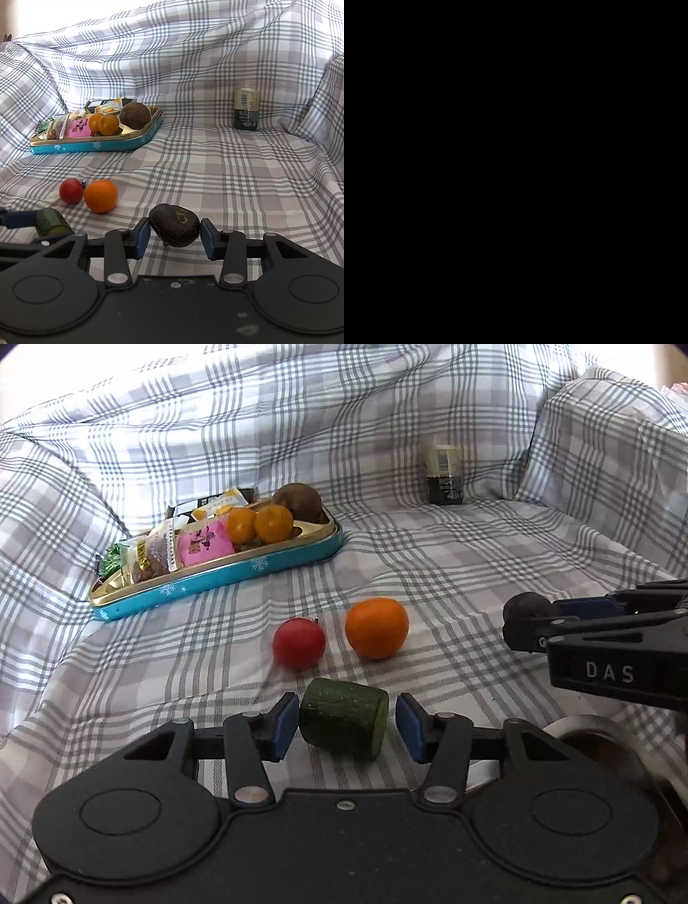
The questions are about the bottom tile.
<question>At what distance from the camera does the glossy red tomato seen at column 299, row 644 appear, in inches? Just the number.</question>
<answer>7.6</answer>
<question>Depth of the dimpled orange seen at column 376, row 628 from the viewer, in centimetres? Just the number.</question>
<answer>19.3</answer>
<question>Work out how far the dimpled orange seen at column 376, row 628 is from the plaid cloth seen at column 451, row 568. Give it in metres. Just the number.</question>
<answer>0.143</answer>
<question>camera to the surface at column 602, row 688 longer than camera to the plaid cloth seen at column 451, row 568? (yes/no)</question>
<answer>No</answer>
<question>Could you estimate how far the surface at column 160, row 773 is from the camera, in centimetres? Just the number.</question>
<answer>6.0</answer>
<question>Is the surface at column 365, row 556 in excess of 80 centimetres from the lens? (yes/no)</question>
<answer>No</answer>
